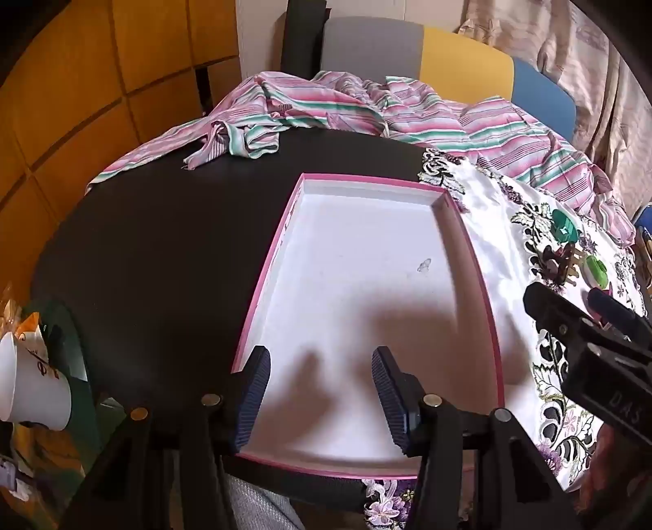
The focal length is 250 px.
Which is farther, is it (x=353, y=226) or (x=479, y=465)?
(x=353, y=226)

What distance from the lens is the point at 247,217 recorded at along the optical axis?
289 mm

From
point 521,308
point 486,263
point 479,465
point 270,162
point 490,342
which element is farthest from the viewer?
point 270,162

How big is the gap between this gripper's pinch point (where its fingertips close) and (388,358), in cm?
4.1

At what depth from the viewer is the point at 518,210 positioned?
1.022ft

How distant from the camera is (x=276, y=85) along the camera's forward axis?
1.575 feet

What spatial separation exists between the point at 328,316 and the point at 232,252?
128 millimetres

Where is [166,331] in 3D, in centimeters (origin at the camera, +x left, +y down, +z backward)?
(14.8, 4.4, -20.4)

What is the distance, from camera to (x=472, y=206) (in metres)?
0.30

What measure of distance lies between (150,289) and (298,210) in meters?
0.19

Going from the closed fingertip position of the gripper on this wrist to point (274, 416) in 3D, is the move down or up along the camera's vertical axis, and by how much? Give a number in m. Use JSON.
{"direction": "down", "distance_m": 0.061}

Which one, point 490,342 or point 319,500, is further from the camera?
point 490,342

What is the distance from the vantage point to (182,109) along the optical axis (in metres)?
0.70

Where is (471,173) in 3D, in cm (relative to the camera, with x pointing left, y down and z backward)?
(-27.3, -20.0, -36.0)

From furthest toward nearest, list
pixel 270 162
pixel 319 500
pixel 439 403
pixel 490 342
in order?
pixel 270 162, pixel 490 342, pixel 319 500, pixel 439 403

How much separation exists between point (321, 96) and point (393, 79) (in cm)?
32.7

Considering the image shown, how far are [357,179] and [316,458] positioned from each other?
0.29m

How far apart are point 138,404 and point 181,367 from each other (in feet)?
0.20

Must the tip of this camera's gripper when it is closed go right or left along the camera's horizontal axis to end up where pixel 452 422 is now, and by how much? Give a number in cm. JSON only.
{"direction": "right", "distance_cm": 4.1}

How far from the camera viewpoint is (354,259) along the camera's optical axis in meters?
0.24

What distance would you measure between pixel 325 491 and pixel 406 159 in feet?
1.50

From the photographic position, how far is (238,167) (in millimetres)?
361

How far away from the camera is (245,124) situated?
0.41 m

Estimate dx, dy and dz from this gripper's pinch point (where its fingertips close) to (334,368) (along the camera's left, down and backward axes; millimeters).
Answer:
(-11, 29, -52)

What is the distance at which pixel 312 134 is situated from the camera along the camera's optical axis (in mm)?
431

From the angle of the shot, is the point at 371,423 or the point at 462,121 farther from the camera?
the point at 462,121

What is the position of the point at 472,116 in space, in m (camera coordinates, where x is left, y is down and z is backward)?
(-0.464, -0.512, -0.527)
